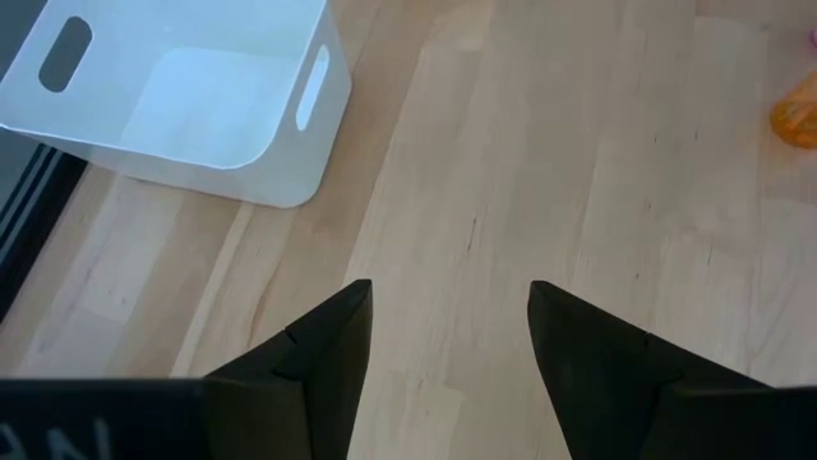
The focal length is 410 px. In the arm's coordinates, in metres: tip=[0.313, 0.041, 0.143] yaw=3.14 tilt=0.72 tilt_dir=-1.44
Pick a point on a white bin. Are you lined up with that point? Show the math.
White bin: pixel (199, 104)
Where the gripper would land, going straight down: (460, 355)
Offset right in the image ≈ -0.201 m
Offset up in the image ≈ 0.197 m
Image right, in the arm's axes = (cos(yaw), sin(yaw)) = (cos(3.14), sin(3.14)) = (-1.000, 0.002)
Image up, in the arm's axes = (-sin(yaw), cos(yaw)) = (-0.002, -1.000)
Move = offset right · image right + offset up · image up = -0.201 · (-1.000, 0.002) + 0.197 · (-0.002, -1.000) = (0.201, -0.197) m
New position = tip + move = (0.313, 0.041) + (0.201, -0.197) = (0.514, -0.156) m
Distance to move = √(0.201² + (-0.197)²) = 0.281 m
Lined up (within 0.02 m)? 0.281 ≥ 0.02, so no
